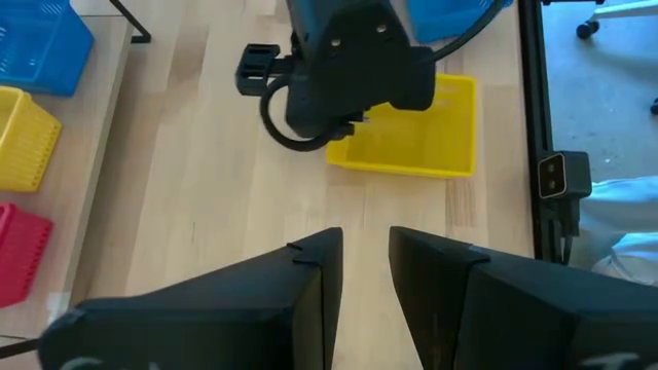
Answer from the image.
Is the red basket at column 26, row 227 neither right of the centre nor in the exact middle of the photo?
yes
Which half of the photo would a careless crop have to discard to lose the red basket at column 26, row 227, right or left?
left
